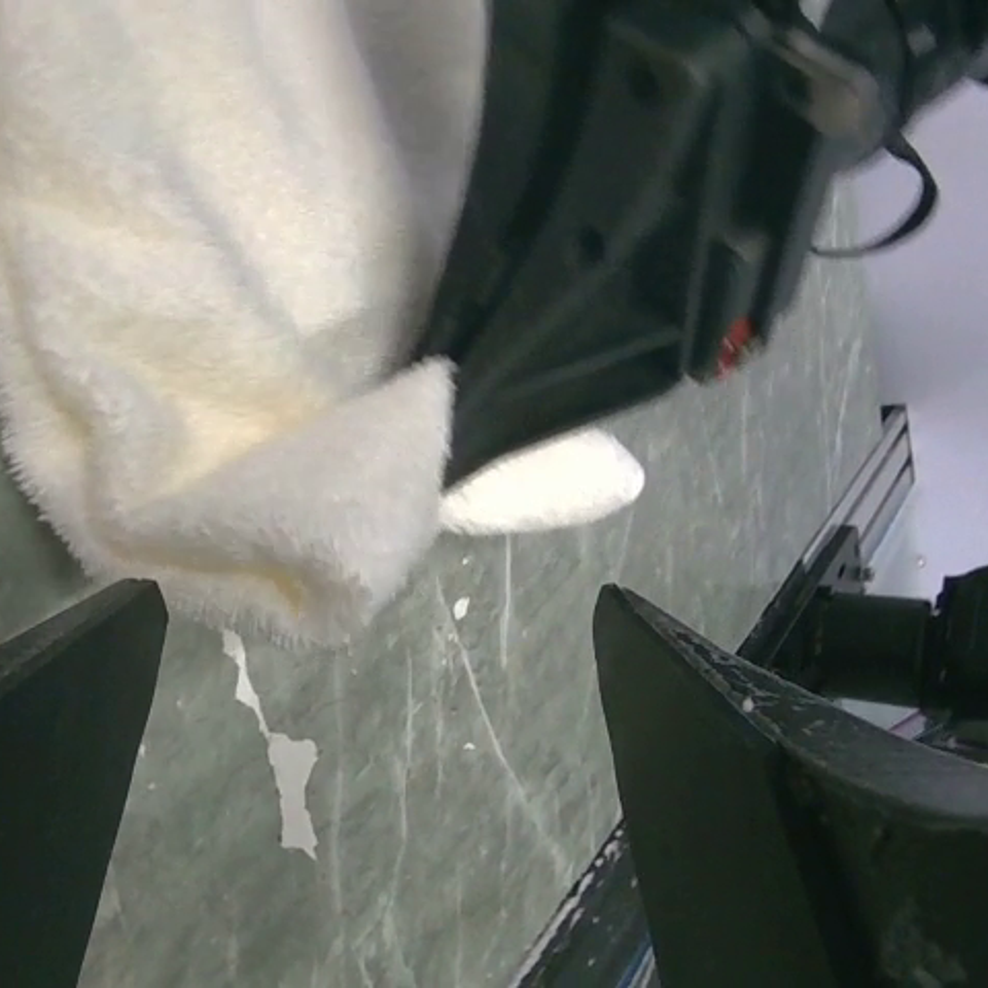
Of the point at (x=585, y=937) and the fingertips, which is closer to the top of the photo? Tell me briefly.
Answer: The fingertips are nearer the top of the photo than the point at (x=585, y=937).
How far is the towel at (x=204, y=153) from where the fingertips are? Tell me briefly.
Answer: 104 mm in a straight line.
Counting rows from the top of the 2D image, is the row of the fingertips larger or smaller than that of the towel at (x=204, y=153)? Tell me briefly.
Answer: The row number is larger for the fingertips.
